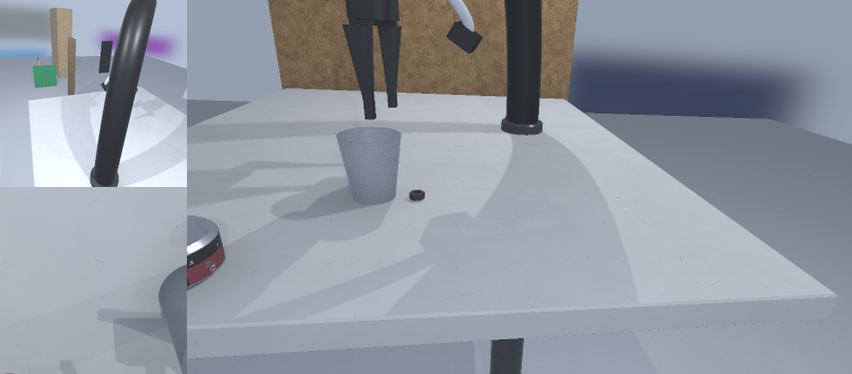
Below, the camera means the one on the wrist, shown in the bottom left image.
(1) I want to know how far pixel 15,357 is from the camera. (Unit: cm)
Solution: Looks like 22.3 cm.
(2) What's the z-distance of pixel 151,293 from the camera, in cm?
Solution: I'd estimate 20.4 cm.
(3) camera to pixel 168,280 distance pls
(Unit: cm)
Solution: About 19.3 cm.
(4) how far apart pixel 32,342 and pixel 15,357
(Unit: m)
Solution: Around 0.028 m.
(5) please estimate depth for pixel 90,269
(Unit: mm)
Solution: Somewhere near 191 mm.
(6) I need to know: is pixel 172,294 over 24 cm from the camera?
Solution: No.
